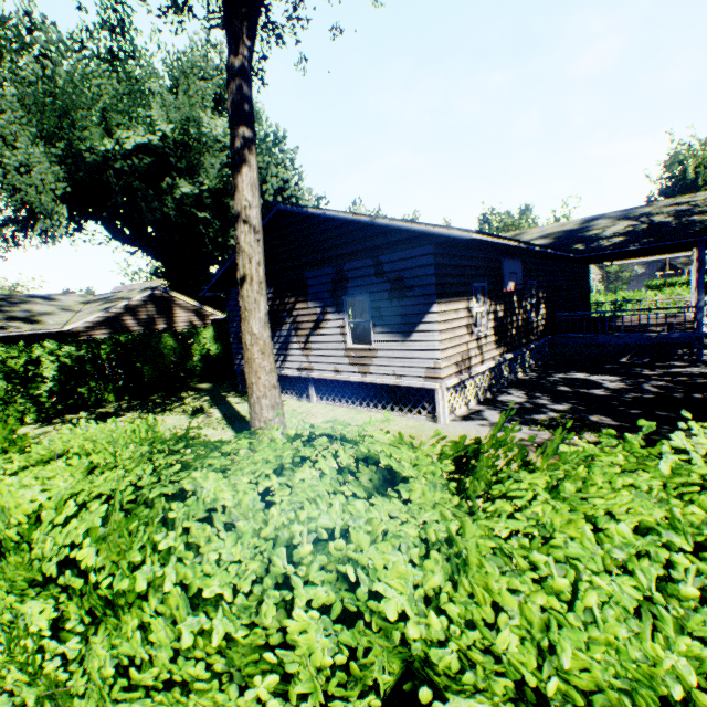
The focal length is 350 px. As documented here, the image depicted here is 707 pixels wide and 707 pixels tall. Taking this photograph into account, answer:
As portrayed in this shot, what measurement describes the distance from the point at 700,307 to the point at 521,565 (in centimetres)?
1672

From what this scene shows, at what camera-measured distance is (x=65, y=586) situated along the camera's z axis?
2.42 metres

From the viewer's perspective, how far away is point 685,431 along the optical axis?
23.9 feet

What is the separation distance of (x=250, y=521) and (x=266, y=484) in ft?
1.77

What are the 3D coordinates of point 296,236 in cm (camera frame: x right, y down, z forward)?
(-188, -385, 1168)

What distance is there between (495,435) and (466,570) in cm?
107

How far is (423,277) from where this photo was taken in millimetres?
8766

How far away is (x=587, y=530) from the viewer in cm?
130

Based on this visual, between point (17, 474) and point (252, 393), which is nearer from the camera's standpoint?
point (17, 474)

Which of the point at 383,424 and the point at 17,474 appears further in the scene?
the point at 383,424

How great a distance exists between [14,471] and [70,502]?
149 centimetres

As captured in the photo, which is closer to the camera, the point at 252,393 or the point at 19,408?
the point at 252,393

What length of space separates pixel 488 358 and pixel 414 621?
10535mm

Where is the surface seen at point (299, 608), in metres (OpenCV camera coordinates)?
(-0.22, 1.06, 1.47)

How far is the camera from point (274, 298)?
13.0 meters

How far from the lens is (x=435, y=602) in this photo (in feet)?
4.74

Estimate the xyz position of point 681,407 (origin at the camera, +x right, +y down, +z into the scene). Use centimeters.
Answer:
(804, 131, 867)

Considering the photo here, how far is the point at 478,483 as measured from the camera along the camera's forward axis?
2.16 meters

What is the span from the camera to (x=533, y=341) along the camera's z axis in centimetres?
1440

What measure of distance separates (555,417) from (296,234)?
30.2 feet

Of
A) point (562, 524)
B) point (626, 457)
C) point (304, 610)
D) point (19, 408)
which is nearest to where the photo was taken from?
point (562, 524)

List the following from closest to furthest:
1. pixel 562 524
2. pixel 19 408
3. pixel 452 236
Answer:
pixel 562 524
pixel 452 236
pixel 19 408

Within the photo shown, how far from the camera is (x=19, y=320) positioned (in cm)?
1683
